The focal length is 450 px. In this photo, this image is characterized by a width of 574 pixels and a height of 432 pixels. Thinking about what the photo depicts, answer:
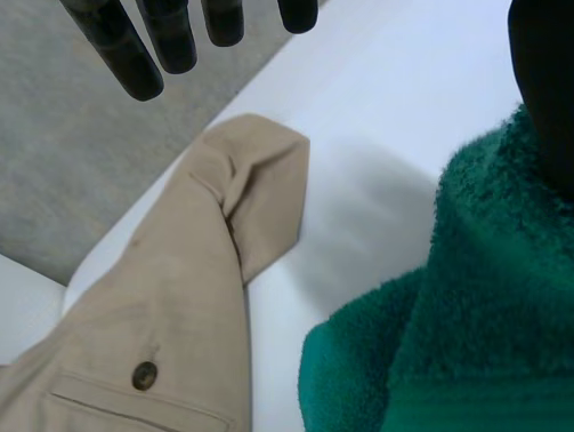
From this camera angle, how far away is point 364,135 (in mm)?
312

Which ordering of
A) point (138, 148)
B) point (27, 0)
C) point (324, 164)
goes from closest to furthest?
point (324, 164), point (27, 0), point (138, 148)

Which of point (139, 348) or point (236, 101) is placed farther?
point (236, 101)

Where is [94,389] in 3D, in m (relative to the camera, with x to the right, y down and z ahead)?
(-0.112, 0.100, 0.268)

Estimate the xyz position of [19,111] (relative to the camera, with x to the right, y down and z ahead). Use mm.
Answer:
(-295, -116, 506)

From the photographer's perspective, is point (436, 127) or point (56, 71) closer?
point (436, 127)

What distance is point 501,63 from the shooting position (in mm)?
260

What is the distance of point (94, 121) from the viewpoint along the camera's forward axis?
1.756 ft

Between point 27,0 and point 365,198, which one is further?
point 27,0

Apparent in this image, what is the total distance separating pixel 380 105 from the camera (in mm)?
322

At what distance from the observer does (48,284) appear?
57.9 centimetres

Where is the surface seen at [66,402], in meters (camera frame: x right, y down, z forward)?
(-0.127, 0.108, 0.269)

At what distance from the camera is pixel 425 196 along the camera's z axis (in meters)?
0.24

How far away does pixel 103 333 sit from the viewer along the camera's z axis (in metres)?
0.30

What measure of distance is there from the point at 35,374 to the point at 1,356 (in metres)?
0.20

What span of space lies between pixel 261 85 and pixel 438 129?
0.30 meters

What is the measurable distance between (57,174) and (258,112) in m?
0.26

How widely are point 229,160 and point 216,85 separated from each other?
0.20 meters

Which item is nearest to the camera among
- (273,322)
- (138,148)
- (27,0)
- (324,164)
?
(273,322)

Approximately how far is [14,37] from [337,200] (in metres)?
0.41

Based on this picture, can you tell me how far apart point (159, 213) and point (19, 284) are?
271 millimetres

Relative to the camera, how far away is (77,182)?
56.2cm

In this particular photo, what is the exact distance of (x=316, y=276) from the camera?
0.26m
